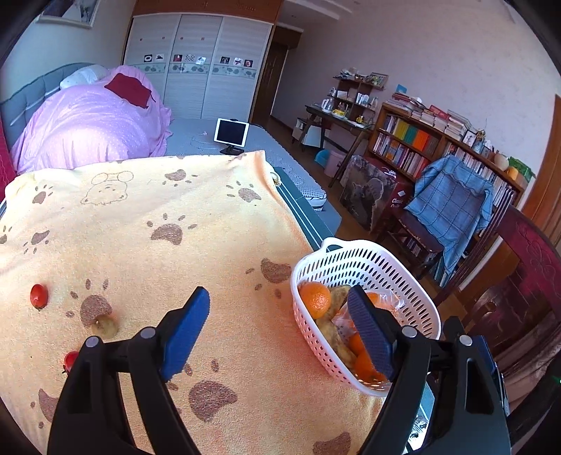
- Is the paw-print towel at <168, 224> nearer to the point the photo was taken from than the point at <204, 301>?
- Nope
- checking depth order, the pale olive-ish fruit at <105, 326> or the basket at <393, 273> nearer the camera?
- In this photo, of the pale olive-ish fruit at <105, 326> and the basket at <393, 273>, the one closer to the camera is the pale olive-ish fruit.
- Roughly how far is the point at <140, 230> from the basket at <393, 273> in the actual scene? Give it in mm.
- A string stretched from the point at <140, 230> to the basket at <393, 273> would measure 350mm.
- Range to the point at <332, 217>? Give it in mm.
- Measured from the camera, the point at <332, 217> is 1290mm away.
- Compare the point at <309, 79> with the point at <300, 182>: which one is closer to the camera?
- Looking at the point at <309, 79> and the point at <300, 182>, what sits nearer the lens is the point at <300, 182>.
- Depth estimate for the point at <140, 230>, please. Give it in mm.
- Along the camera's viewing axis, the point at <140, 230> is 258mm out.
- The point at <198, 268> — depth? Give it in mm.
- The point at <198, 268> is at a depth of 249mm.
